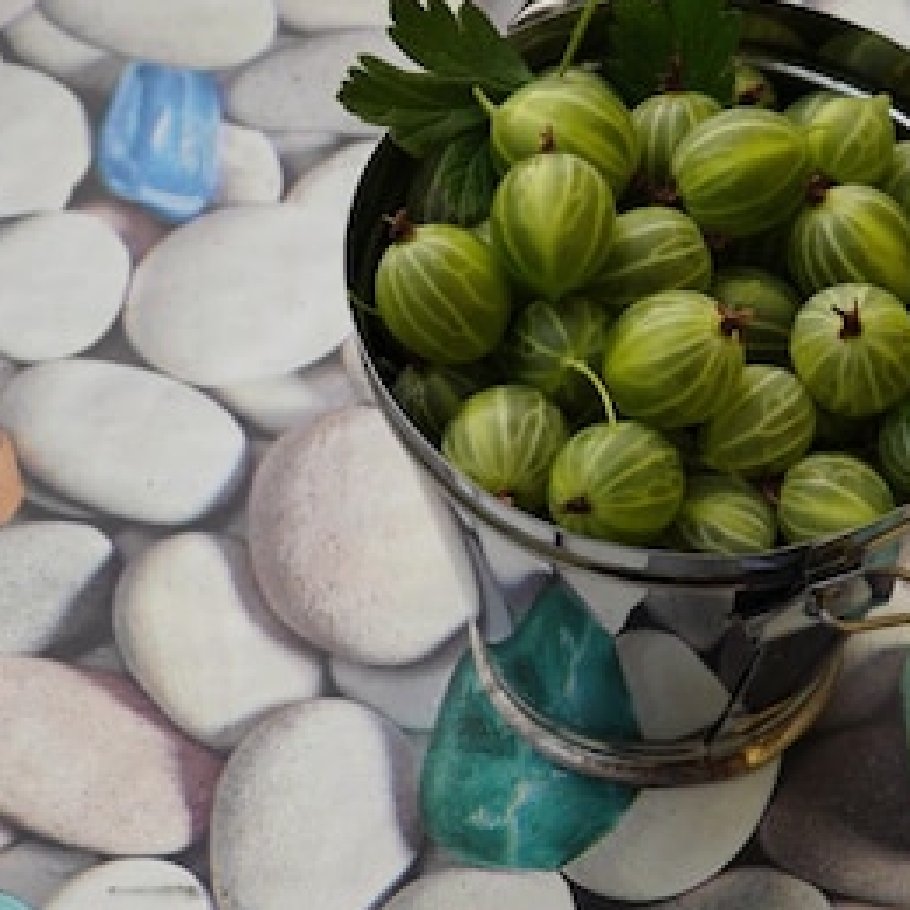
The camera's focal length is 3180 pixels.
depth at the metal bucket: 46.7 centimeters
